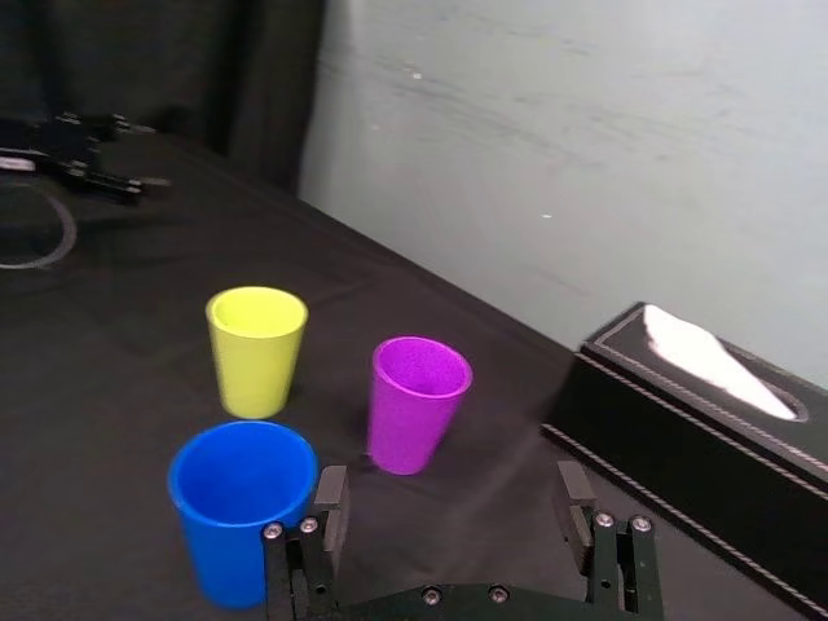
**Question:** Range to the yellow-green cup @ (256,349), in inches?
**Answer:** 13.0 inches

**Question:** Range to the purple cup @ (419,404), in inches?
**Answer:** 12.3 inches

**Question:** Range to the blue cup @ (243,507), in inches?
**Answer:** 11.4 inches

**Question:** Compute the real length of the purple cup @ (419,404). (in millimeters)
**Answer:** 96 millimeters

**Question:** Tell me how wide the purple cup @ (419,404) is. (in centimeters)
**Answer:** 5.7 centimeters

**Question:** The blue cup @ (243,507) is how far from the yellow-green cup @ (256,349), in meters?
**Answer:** 0.097 meters

